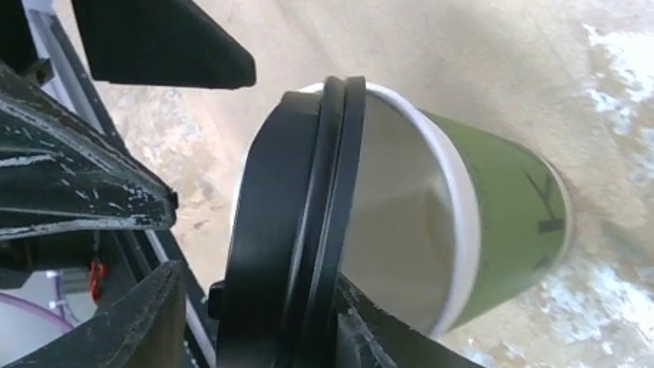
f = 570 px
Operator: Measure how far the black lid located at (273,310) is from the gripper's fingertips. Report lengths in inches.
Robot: 1.4 inches
